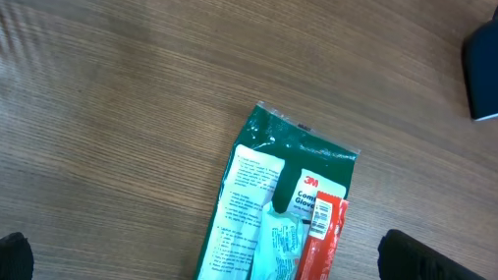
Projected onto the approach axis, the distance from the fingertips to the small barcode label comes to 151 mm.
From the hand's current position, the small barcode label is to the right.
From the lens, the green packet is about 313 mm away.
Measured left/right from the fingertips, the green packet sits 73 mm to the right.
